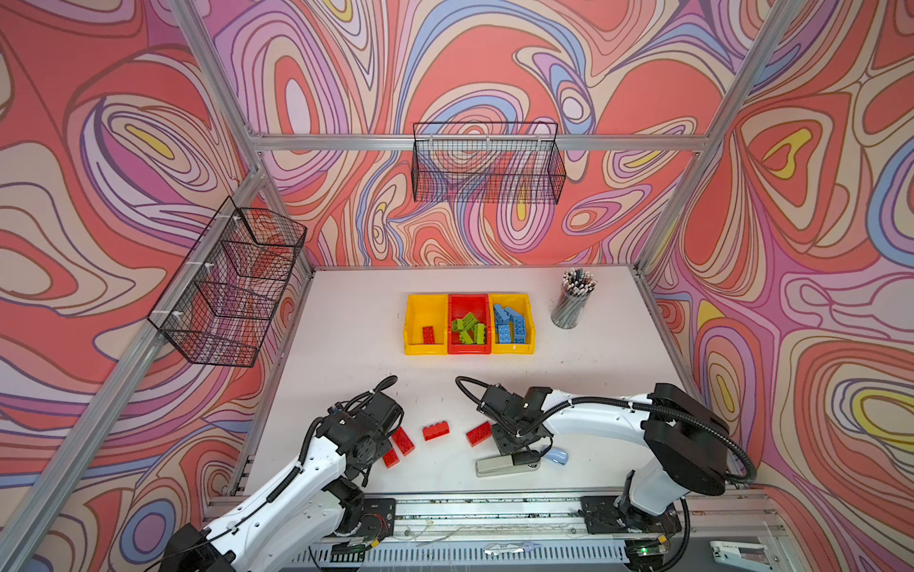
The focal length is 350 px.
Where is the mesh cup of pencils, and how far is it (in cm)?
(578, 283), 95.3 cm
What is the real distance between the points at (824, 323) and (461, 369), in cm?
78.0
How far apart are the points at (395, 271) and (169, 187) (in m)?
0.69
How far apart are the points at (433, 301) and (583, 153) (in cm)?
60.7
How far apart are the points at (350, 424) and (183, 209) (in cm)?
56.8
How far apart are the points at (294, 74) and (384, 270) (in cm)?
62.6
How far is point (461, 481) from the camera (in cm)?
79.7
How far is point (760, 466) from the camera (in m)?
0.79
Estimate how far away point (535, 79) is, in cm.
85.0
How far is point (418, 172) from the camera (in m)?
0.96
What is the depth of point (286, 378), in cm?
95.9
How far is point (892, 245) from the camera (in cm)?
54.3
